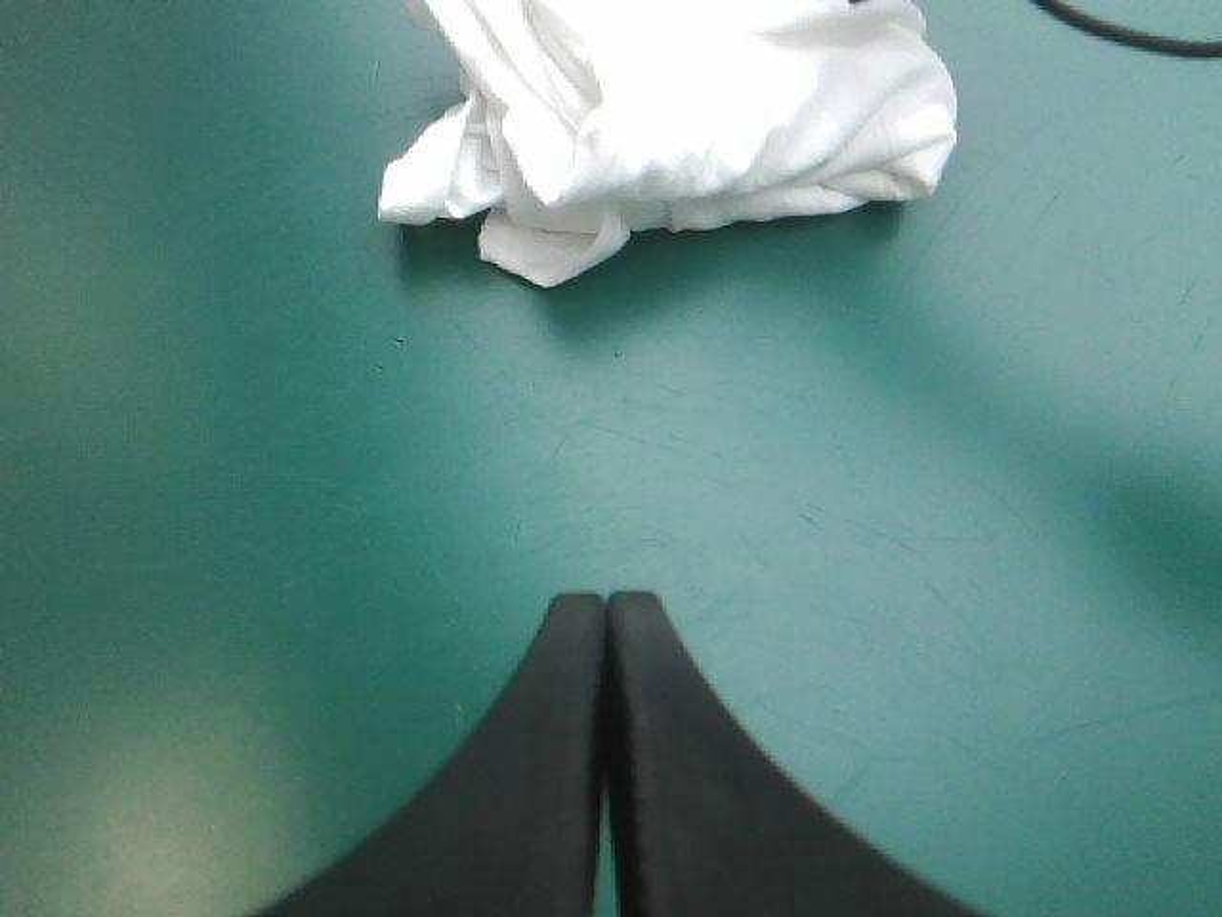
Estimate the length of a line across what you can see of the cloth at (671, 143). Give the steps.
Real size ≈ 22.3 cm
Edges: (415, 143), (953, 143)
Size in pixels = 953 − 415 = 538 px
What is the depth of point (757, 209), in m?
0.396
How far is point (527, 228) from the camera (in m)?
0.379
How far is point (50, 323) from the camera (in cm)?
38.1
